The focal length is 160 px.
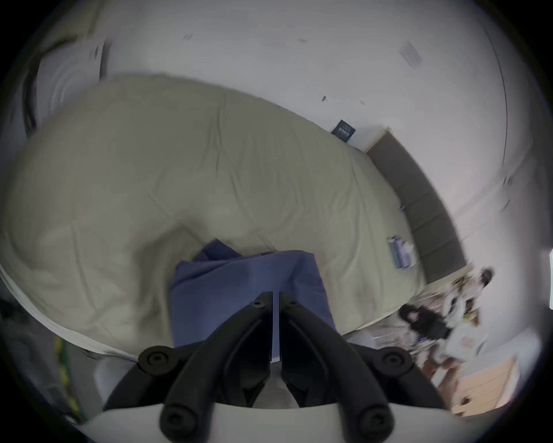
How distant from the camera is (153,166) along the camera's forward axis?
253 mm

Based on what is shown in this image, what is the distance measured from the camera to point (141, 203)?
8.38 inches

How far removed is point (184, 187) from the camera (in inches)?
10.78

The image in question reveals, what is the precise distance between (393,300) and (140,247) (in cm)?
76.2

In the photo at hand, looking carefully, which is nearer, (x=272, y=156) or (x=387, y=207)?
(x=272, y=156)

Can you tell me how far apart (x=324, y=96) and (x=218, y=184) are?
0.998 meters

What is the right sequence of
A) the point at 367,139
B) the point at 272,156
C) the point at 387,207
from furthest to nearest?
the point at 367,139 → the point at 387,207 → the point at 272,156

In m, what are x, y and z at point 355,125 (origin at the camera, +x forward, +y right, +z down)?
(0.991, 0.585, -0.720)

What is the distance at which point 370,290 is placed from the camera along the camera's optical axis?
16.68 inches

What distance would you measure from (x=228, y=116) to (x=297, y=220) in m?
0.449

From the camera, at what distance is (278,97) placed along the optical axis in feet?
2.769

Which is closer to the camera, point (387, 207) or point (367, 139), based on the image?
point (387, 207)

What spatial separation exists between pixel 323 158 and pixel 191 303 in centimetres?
75.3

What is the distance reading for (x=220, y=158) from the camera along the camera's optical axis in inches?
14.19

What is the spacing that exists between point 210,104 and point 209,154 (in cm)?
32.2

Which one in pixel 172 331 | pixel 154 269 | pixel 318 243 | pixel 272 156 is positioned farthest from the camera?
pixel 272 156

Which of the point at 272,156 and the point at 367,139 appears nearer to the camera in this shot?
the point at 272,156

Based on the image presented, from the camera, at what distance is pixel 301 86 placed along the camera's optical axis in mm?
786

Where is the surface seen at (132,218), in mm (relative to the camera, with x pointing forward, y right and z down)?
(195, -228, -6)

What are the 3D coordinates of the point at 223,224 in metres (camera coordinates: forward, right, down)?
(0.283, -0.095, 0.004)

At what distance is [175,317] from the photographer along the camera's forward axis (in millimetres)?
162

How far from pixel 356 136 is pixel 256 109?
2.726ft

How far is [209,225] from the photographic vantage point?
26.7 cm
